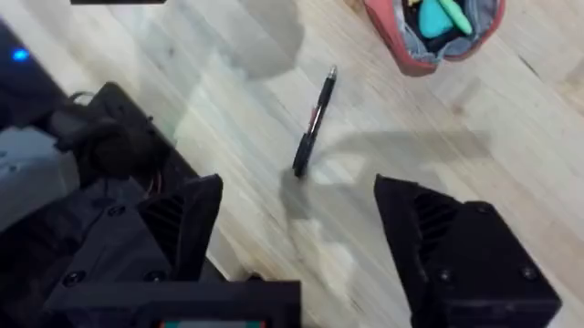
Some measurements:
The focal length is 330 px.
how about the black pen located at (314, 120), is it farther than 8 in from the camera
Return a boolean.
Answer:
true
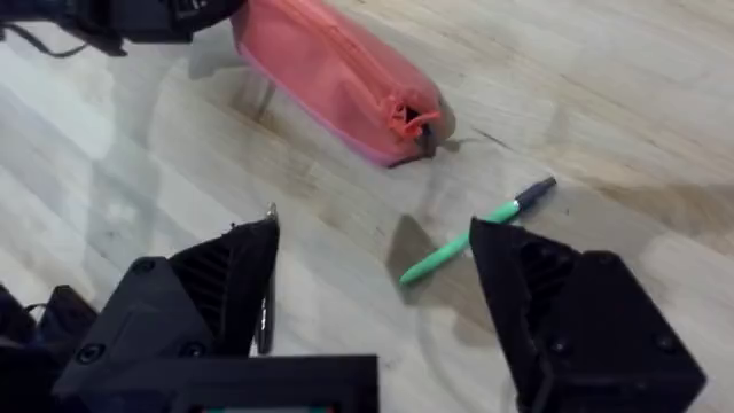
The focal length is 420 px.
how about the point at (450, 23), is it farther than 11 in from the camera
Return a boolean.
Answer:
true
